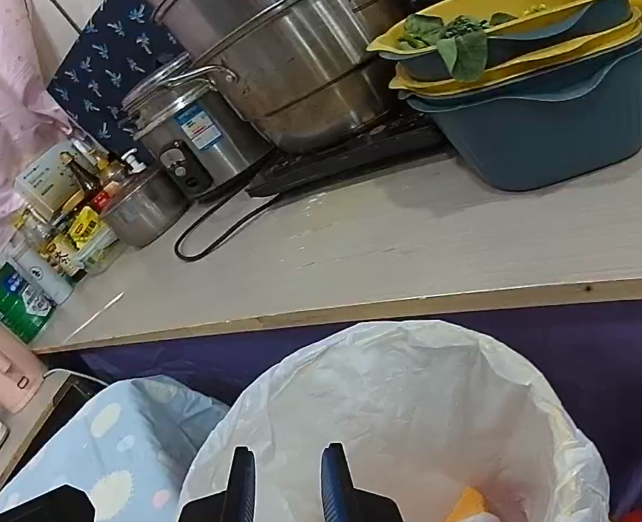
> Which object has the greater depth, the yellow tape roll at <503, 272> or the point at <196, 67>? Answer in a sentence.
The camera can't see the yellow tape roll from here.
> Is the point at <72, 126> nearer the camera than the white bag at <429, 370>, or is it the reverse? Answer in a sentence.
It's the white bag at <429, 370>.
